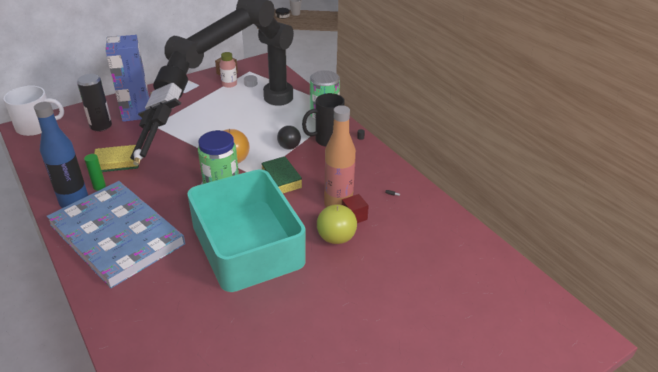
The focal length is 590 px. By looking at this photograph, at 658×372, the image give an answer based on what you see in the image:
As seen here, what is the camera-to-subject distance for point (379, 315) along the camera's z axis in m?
1.02

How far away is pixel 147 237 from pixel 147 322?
185mm

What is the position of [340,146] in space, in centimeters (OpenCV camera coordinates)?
(2.2, -7.5, 113.4)

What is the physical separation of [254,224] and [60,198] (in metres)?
0.40

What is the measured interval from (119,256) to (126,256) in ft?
0.04

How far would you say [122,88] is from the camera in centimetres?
142.4

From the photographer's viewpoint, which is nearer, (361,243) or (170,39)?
(361,243)

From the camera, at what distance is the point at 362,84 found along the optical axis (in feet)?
6.19

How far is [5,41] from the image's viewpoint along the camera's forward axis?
1.57 m

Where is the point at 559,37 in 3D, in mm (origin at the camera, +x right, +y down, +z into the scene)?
(471, -303, 1205)

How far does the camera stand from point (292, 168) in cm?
129.5

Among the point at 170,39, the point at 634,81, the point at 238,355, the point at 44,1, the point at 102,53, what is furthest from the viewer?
the point at 102,53

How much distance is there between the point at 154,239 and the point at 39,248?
1.08 meters

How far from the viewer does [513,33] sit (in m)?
1.30

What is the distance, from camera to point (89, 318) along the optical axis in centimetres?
100.7

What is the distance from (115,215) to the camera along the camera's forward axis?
117.4 cm

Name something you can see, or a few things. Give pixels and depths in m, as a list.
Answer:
- jar [217,156]: 1.151 m
- bin [246,226]: 1.187 m
- cube [357,207]: 1.183 m
- sponge [116,158]: 1.318 m

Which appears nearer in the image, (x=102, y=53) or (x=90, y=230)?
(x=90, y=230)
